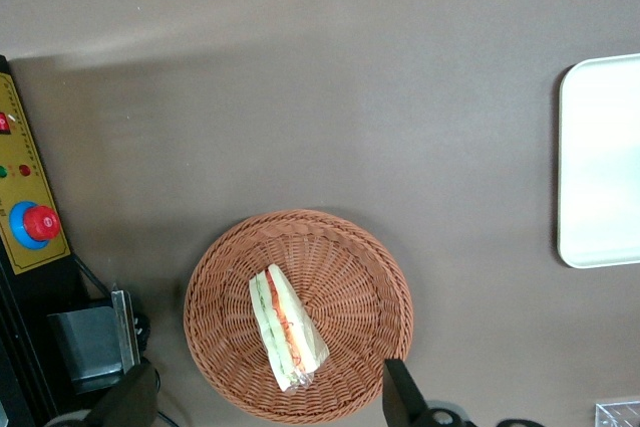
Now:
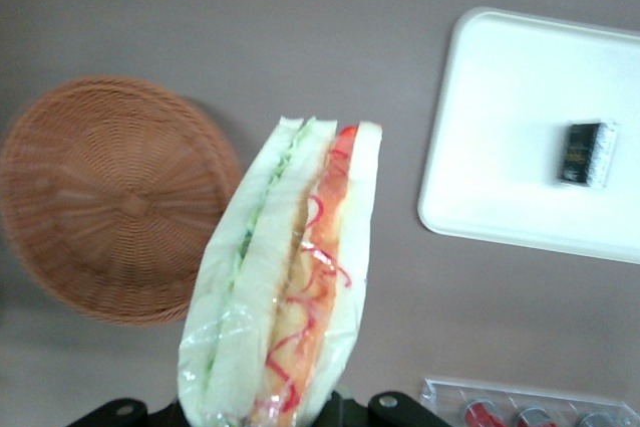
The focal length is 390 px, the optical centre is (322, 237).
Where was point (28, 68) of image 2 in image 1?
[185, 217]
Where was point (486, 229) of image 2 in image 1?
[626, 253]
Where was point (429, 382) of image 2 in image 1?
[601, 406]
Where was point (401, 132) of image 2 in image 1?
[527, 186]
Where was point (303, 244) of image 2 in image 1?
out of view
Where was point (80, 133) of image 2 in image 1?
[240, 261]
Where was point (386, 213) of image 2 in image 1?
[527, 261]
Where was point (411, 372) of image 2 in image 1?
[580, 400]
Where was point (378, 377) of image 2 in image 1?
[549, 412]
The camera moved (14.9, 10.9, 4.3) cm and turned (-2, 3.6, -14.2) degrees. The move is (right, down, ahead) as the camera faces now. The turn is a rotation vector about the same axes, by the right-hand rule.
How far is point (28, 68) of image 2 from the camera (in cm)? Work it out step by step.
In image 1: (185, 217)
Lens distortion: small
Without the rotation = (185, 217) rotated by (2, -3.6, 14.2) degrees = (168, 166)
Shift in x = 168 - 28 = 140 px
Pixels from centre = 168 - 322 = -154 px
Depth = (focal length * move right - pixels from centre * move ahead) / shift = (390 * 14.9 - (-154) * 4.3) / 140 = (5811 - (-662.2)) / 140 = 6473.2 / 140 = 46.2 cm
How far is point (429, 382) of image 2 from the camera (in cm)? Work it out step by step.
In image 1: (601, 406)
Lens distortion: small
Without the rotation = (601, 406) rotated by (2, -3.6, 14.2) degrees = (517, 441)
Shift in x = 517 - 429 = 88 px
Pixels from centre = 517 - 322 = 195 px
Depth = (focal length * move right - pixels from centre * move ahead) / shift = (390 * 14.9 - 195 * 4.3) / 88 = (5811 - 838.5) / 88 = 4972.5 / 88 = 56.5 cm
